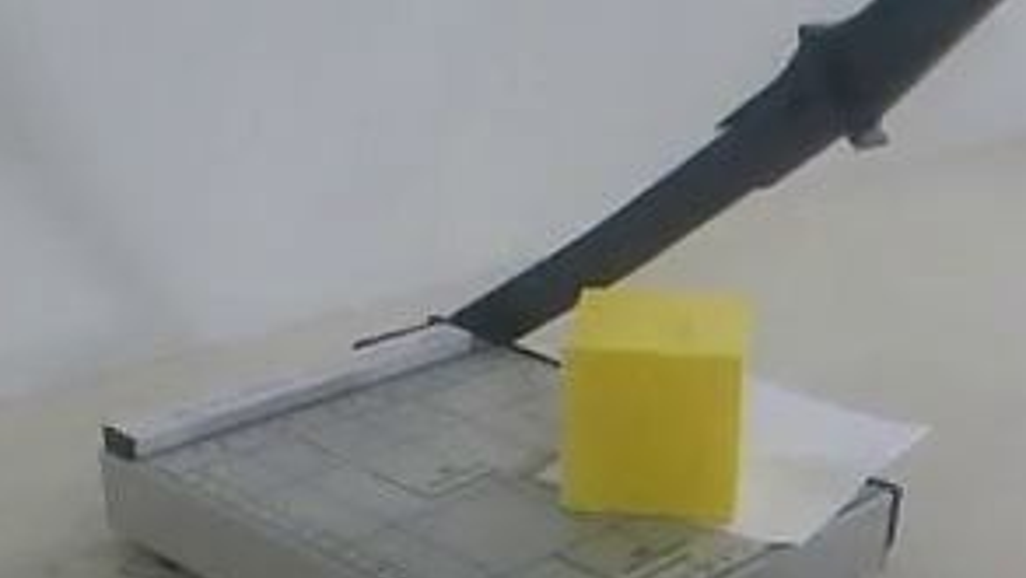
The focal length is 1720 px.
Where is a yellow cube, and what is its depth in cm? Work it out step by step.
Position in the image: (656, 359)
Opposite edges: (645, 513), (661, 292)
Size in pixels = sqrt((661 - 645)^2 + (513 - 292)^2) = 222 px
Real size ≈ 7.7 cm
Depth = focal length * real size / size in pixels = 1720 * 7.7 / 222 = 59.7 cm
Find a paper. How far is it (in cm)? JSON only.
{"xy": [810, 453], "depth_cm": 62.3}
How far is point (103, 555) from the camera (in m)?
0.624
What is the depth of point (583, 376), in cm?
56.2
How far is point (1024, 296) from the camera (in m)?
0.917
